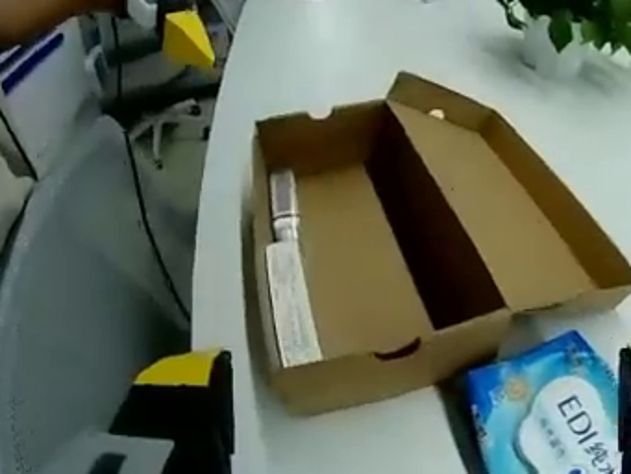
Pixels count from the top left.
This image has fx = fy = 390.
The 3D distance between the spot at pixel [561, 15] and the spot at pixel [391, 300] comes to 536 mm.
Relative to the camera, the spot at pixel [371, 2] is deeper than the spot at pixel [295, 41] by 222 mm.
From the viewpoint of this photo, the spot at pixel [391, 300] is 341 mm away.
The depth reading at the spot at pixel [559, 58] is 577 mm.
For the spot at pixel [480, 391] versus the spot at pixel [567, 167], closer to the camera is the spot at pixel [480, 391].
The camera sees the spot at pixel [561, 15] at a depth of 463 mm.
